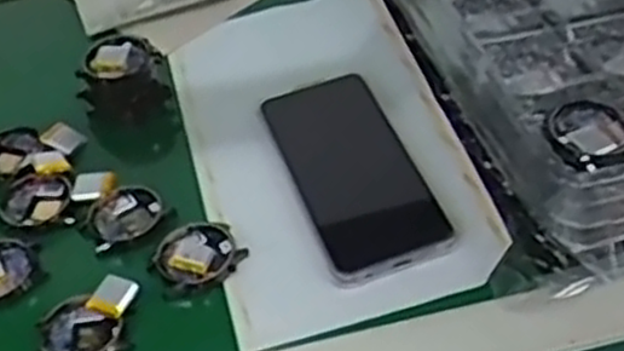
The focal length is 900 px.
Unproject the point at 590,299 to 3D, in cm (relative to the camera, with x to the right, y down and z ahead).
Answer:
(14.2, 6.3, 45.1)

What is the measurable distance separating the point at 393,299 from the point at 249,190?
0.12 m

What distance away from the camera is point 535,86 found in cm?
51.1

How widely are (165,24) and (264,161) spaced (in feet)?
0.58

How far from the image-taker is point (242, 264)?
0.52 m

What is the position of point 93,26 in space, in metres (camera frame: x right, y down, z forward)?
(-0.167, -0.115, 0.698)

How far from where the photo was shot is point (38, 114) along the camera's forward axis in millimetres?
805

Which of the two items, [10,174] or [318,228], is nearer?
[318,228]

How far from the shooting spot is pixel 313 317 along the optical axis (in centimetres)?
48.7

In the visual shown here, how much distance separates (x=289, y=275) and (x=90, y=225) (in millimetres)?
130

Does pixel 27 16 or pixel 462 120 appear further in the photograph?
pixel 27 16

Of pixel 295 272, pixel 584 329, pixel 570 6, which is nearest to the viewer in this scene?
pixel 584 329

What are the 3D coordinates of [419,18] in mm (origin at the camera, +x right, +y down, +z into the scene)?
(71, -103, 591)

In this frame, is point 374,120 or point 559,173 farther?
point 374,120

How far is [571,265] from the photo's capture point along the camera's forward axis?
46.0 cm

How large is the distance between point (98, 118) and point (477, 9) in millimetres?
264

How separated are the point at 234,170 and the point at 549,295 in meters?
0.21

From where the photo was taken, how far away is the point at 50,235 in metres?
0.55

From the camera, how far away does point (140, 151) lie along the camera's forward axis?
640 mm

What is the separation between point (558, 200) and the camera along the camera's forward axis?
0.44 m

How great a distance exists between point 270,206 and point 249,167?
1.53 inches

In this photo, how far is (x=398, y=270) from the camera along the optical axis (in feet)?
1.62

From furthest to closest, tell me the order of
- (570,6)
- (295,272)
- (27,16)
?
(27,16) → (570,6) → (295,272)
